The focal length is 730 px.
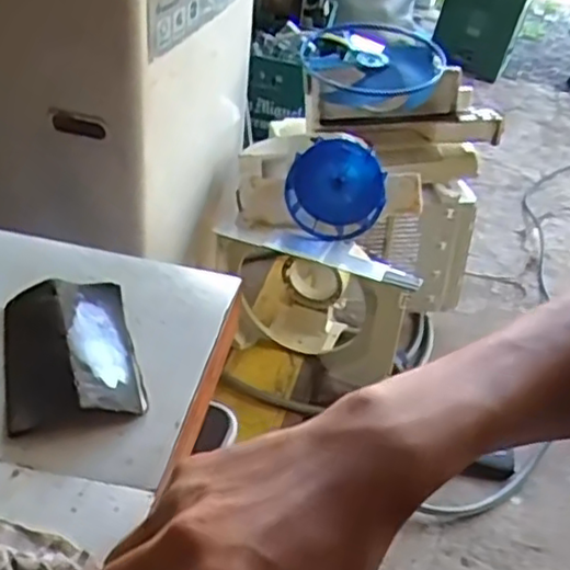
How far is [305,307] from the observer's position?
1.52 metres

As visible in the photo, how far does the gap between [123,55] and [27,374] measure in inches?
25.26

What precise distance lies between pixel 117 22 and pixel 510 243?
1299mm

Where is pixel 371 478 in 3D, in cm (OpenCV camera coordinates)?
(3.8, 8.5, 31.9)

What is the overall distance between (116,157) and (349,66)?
553mm

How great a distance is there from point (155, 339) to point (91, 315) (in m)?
0.04

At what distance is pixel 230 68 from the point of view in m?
1.36

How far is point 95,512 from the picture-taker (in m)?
0.37

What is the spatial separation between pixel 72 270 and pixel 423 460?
0.951 feet

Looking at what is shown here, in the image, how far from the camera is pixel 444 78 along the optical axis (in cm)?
144.4

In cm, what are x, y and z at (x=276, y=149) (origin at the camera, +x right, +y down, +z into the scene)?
(-1.5, -24.3, 132.8)

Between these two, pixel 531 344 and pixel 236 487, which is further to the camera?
pixel 531 344

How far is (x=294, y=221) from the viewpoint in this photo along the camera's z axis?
132.3cm

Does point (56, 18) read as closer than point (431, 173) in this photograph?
Yes

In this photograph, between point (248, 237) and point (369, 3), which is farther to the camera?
point (369, 3)

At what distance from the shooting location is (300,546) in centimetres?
29.6

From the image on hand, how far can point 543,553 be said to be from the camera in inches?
48.20

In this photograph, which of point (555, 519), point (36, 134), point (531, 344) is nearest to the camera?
point (531, 344)

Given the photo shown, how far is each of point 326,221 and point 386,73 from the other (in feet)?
1.04

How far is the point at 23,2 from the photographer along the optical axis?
931 mm

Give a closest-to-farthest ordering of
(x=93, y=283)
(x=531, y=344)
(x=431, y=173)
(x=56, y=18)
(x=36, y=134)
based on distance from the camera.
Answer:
1. (x=531, y=344)
2. (x=93, y=283)
3. (x=56, y=18)
4. (x=36, y=134)
5. (x=431, y=173)

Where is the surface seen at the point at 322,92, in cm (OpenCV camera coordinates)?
(7.1, -36.3, 139.5)

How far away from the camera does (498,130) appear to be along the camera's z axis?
4.807 feet
